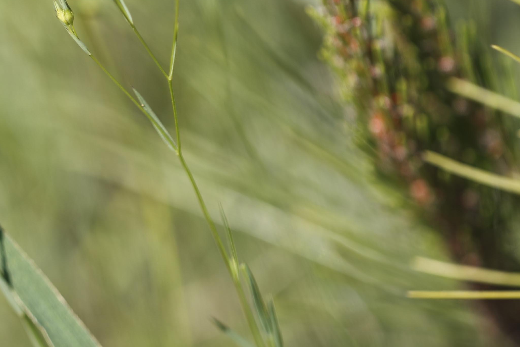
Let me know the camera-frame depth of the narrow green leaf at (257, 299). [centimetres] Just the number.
13.0
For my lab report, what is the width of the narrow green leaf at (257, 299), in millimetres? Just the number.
2
